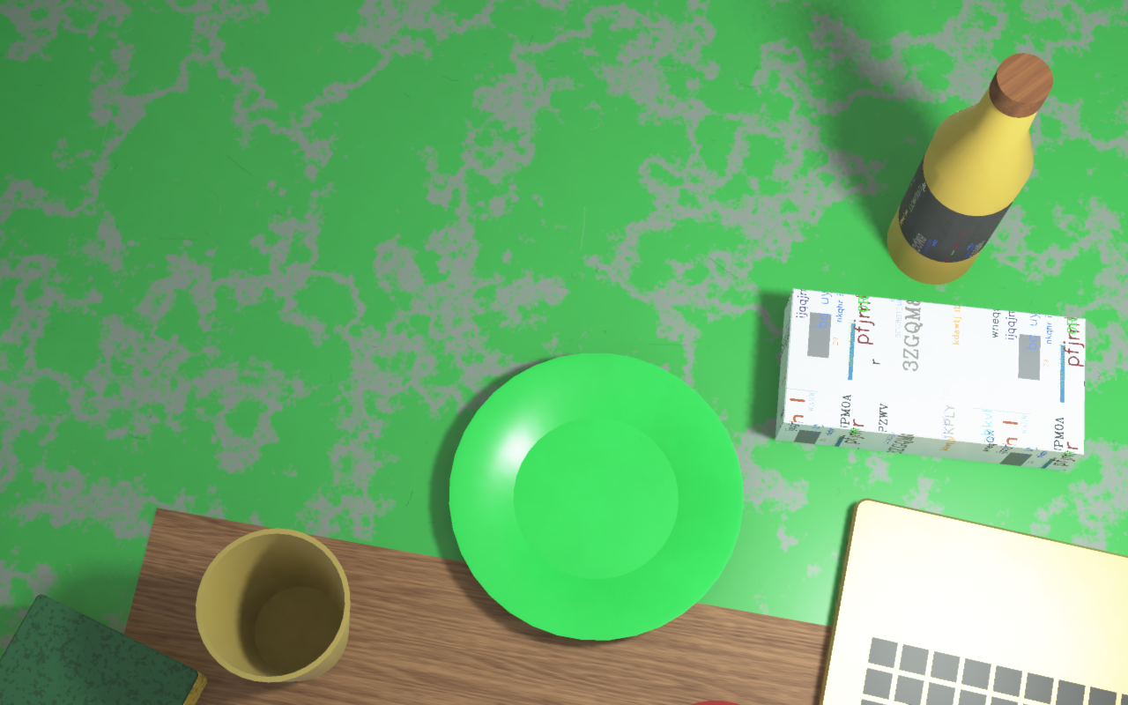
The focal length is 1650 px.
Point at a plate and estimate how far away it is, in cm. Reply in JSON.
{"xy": [596, 496], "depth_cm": 103.5}
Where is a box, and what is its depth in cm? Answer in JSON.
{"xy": [932, 380], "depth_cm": 102.0}
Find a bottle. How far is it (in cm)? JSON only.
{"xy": [969, 175], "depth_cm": 94.3}
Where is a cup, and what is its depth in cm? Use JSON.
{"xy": [274, 607], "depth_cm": 101.3}
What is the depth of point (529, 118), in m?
1.123
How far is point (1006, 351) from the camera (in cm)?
102.6
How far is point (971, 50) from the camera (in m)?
1.140
